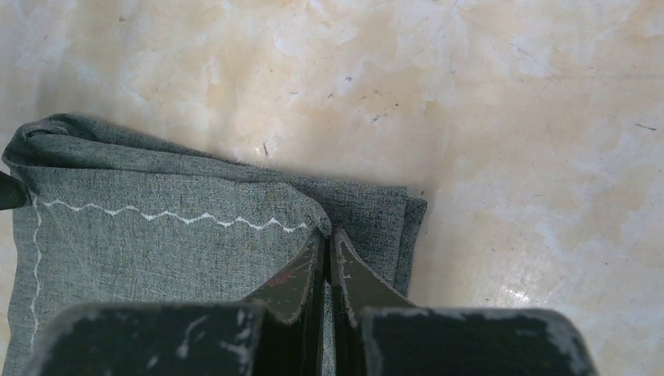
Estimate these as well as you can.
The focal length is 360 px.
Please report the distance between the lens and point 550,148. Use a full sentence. Measured from the camera, point 550,148 is 148 millimeters away.
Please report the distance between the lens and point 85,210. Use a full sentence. Measured from the camera, point 85,210 is 196 millimeters away.
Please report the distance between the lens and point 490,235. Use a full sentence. Measured from the camera, point 490,235 is 154 millimeters away.
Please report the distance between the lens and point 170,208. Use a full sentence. Measured from the camera, point 170,208 is 183 millimeters away.
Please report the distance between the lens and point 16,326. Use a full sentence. Measured from the camera, point 16,326 is 232 millimeters away.
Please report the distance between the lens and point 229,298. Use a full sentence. Measured from the camera, point 229,298 is 183 millimeters away.
